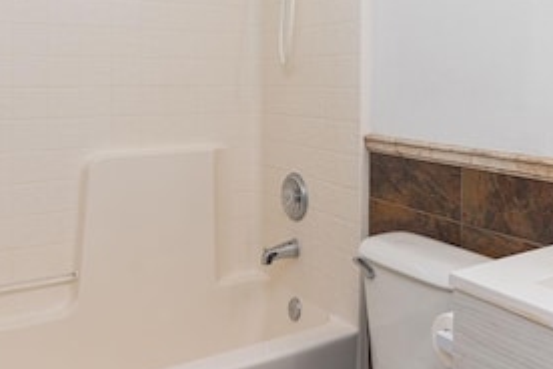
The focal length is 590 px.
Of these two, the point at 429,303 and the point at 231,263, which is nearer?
the point at 429,303

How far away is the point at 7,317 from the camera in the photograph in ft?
7.28

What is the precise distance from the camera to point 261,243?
8.57ft

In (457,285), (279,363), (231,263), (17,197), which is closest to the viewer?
(457,285)

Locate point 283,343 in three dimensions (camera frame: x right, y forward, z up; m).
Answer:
(0.03, 1.89, -0.47)

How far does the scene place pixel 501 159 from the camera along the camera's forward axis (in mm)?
1450

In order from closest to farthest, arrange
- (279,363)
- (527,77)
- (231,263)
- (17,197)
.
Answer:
(527,77) < (279,363) < (17,197) < (231,263)

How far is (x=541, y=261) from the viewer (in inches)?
42.8

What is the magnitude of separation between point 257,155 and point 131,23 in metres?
0.76

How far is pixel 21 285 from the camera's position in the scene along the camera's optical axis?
2.23 metres

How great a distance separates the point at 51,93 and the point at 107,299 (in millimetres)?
771

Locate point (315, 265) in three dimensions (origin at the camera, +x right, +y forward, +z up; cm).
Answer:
(15, 220, -28)

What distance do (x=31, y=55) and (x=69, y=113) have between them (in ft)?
0.79

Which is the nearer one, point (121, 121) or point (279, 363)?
point (279, 363)

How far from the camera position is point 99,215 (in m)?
2.26

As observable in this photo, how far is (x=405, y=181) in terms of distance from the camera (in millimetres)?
1781

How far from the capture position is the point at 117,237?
90.3 inches

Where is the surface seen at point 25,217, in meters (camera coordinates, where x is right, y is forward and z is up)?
(-0.87, 2.21, -0.10)

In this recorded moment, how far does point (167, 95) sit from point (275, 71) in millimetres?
440

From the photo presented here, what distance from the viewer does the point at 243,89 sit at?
2.53 m

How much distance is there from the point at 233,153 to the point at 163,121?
1.09ft

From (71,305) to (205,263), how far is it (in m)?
0.50

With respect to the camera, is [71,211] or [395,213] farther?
[71,211]
